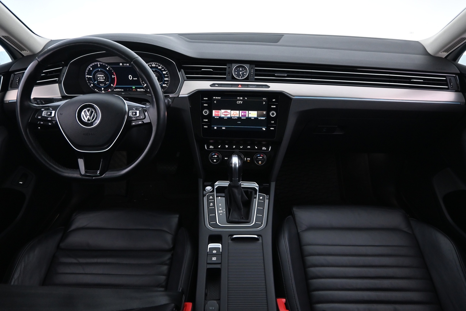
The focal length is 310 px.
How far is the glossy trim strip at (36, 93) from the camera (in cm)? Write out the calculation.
Opposite edges: (4, 96), (59, 90)
Real size ≈ 16.4 cm
Size in the image = sqrt((59 - 4)^2 + (96 - 90)^2) = 55 px
Distance = focal length * real size / size in the image = 310 * 16.4 / 55 = 92.4 cm
